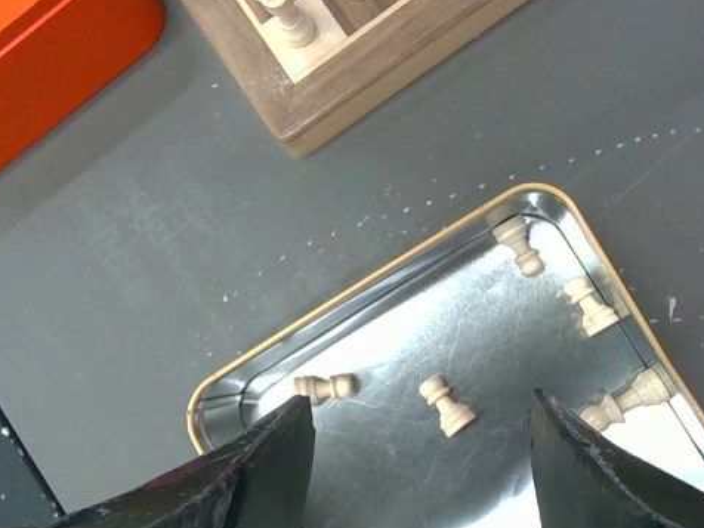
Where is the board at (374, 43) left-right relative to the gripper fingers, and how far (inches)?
left by 0.9

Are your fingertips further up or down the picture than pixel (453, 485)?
up

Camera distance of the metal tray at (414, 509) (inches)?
11.0

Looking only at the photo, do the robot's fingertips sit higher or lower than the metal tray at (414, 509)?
higher

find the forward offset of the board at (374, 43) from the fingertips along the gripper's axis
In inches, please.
7.6

